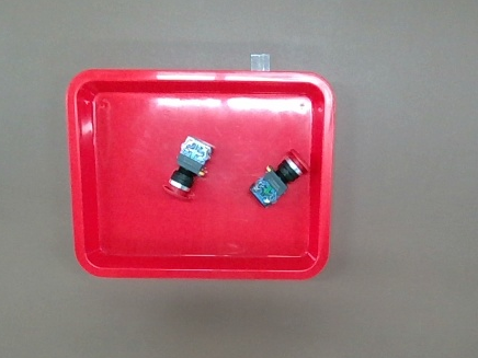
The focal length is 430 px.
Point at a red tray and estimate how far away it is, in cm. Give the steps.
Position in the image: (132, 117)
Edges: (72, 173), (331, 175)
Size in pixels = sqrt((331 - 72)^2 + (175 - 173)^2) = 259 px
Physical size ≈ 32.9 cm
Distance = focal length * physical size / size in pixels = 430 * 32.9 / 259 = 54.6 cm
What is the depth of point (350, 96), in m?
0.549
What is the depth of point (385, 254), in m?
0.586
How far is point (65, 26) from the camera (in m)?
0.531
